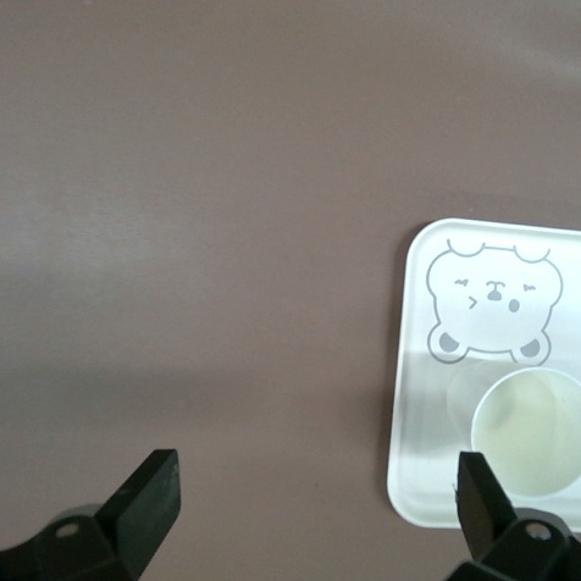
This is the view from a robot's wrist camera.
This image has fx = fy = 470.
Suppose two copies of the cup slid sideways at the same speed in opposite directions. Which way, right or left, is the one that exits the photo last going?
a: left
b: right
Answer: a
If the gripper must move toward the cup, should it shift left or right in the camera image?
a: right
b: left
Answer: a
